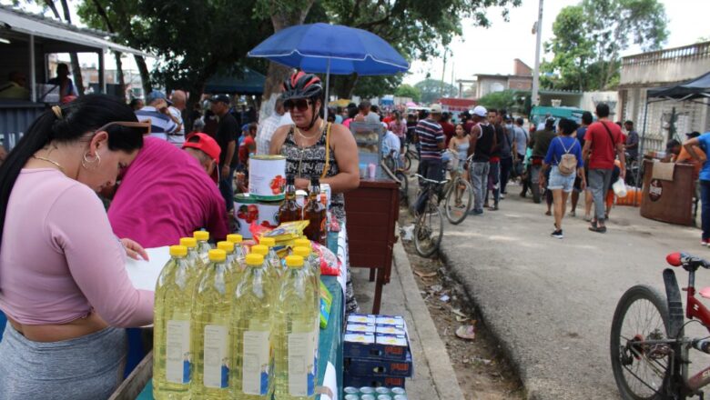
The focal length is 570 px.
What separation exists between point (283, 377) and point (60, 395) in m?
0.81

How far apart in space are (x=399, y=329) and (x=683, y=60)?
2661 cm

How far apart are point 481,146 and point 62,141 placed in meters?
9.82

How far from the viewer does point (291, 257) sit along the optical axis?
5.55 ft

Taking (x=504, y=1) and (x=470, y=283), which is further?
(x=504, y=1)

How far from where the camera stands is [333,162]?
4.02m

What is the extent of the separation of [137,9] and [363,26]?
22.0 ft

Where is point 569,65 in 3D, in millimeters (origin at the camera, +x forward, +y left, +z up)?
(52062, -19483, 12286)

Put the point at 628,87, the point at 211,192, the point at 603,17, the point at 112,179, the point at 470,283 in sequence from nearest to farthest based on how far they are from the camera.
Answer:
the point at 112,179 → the point at 211,192 → the point at 470,283 → the point at 628,87 → the point at 603,17

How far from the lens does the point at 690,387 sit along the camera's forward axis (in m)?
3.50

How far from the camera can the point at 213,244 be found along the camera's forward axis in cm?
310

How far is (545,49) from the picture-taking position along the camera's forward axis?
2189 inches

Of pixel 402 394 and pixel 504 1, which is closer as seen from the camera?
pixel 402 394

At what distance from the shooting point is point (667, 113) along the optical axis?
81.0 feet

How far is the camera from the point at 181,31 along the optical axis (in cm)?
1709

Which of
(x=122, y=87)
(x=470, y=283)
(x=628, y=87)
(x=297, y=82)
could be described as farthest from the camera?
(x=628, y=87)

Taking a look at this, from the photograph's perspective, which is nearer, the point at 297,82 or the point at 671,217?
the point at 297,82

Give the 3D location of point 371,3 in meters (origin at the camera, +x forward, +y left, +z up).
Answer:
(19.33, -0.57, 6.65)

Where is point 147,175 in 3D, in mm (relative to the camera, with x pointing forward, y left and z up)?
(2680, 969, 117)

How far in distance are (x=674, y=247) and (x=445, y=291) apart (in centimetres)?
458

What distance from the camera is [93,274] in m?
1.71

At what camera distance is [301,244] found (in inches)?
78.5

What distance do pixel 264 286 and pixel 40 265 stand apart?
708 millimetres
